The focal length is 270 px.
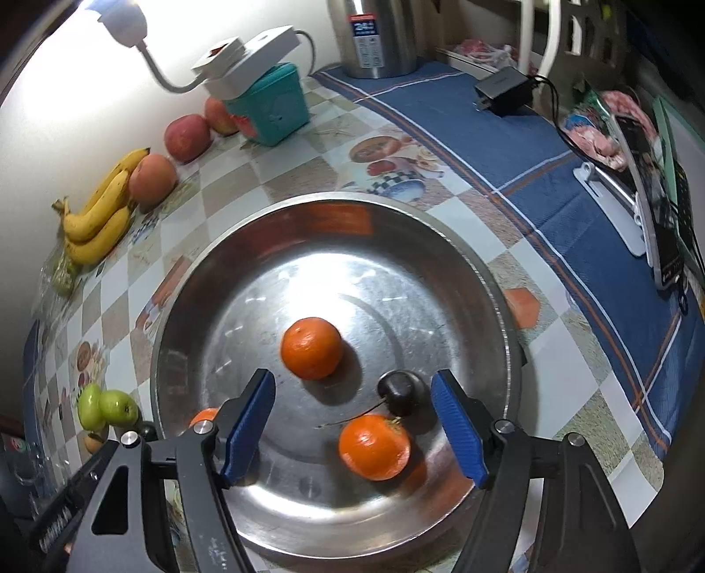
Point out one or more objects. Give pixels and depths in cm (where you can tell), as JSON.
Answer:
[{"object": "blue cloth", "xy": [528, 154], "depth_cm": 20.3}, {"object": "big metal pan", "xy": [490, 284], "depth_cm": 13.2}, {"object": "teal box", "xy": [276, 110], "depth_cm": 23.2}, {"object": "small dark plum", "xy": [398, 389], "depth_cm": 13.4}, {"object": "silver kettle", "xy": [375, 39]}]

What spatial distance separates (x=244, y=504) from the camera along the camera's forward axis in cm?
13.3

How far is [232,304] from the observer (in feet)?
0.641

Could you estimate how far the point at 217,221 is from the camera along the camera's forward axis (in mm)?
235

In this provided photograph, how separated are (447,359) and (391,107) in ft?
0.960

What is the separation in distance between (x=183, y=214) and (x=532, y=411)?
0.370 m

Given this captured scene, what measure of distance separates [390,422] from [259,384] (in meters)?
0.069

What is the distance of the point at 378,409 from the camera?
0.497ft

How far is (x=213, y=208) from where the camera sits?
0.244 metres

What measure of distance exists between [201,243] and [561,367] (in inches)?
12.41

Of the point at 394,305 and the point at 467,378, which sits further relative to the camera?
the point at 394,305

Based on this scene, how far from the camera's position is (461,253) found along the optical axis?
0.143m

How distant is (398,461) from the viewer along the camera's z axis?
113 millimetres

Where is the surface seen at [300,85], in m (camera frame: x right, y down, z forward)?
(-0.057, -0.246, 0.228)

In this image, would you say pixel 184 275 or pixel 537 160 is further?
pixel 537 160

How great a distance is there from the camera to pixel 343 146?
24.3 cm

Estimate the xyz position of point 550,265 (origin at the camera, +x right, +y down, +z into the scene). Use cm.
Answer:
(14.9, -2.8, 16.0)

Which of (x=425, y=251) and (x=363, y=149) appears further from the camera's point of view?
(x=363, y=149)
